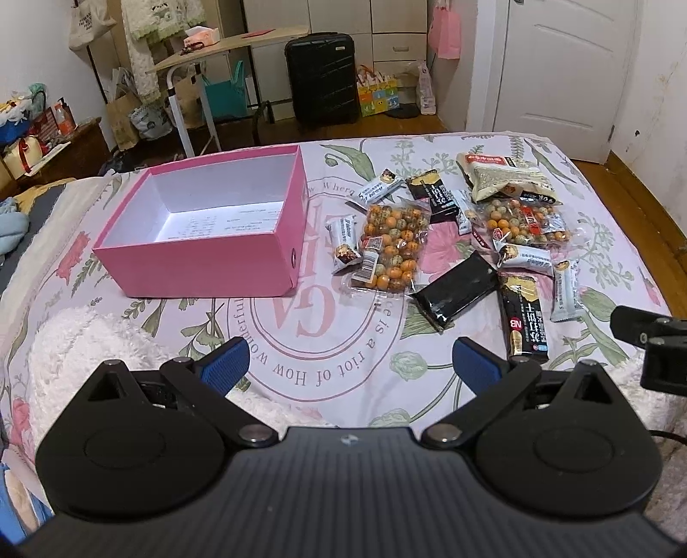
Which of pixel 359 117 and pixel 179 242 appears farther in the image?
pixel 359 117

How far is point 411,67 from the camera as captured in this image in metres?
1.66

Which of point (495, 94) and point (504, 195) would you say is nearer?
point (504, 195)

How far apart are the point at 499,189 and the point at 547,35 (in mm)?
1243

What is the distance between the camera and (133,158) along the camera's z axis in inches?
61.21

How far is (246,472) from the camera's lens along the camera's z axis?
4.9 cm

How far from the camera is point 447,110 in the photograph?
1.58 meters

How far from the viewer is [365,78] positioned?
1663 mm

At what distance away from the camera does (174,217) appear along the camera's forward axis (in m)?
0.54

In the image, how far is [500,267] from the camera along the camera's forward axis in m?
0.40

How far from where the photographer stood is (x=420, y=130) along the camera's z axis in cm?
163.5

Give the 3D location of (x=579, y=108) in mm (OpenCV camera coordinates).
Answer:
(1202, -823, 1200)

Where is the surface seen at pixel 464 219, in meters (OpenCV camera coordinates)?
(0.171, -0.069, 0.450)

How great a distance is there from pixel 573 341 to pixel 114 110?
2.17m

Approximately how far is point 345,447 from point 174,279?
0.40m

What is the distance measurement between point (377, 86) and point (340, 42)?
0.40m
